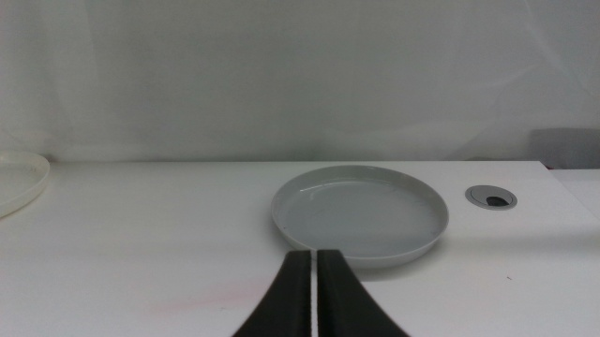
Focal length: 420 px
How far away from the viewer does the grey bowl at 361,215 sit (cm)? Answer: 46.0 centimetres.
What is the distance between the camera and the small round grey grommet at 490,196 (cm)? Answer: 50.5 centimetres.
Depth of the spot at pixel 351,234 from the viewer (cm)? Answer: 43.1 centimetres.
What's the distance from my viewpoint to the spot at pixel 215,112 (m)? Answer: 0.579 metres.
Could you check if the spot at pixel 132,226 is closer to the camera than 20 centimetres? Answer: Nope.
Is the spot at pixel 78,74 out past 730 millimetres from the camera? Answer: Nope.
